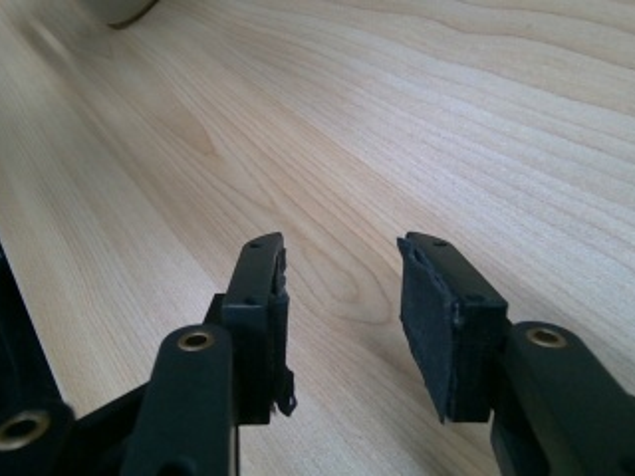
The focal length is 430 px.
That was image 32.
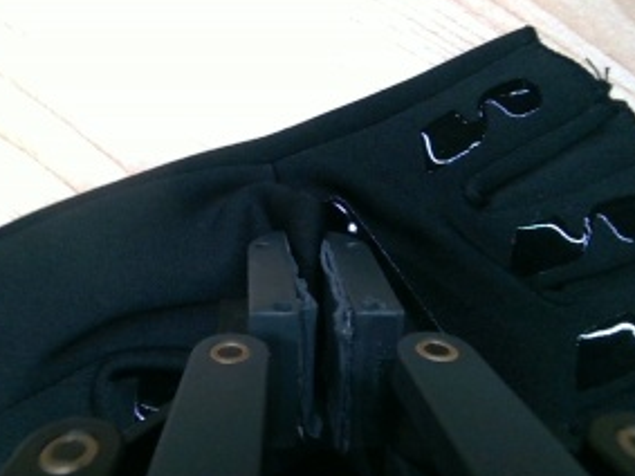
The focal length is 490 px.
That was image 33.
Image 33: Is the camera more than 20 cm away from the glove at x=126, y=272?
No.
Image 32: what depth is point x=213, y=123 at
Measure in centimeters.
21.7 cm.
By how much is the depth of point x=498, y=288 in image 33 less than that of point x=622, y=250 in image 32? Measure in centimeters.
2.6 cm.
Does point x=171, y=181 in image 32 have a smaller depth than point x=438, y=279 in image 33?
No.
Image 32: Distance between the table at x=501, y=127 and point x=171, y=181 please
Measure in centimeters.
14.9 cm.
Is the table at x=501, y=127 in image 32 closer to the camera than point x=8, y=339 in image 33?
No.
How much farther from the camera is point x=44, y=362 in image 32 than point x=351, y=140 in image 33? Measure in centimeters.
11.6 cm.
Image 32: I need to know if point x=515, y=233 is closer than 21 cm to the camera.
Yes.
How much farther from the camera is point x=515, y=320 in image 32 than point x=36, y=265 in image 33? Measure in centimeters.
3.4 cm.
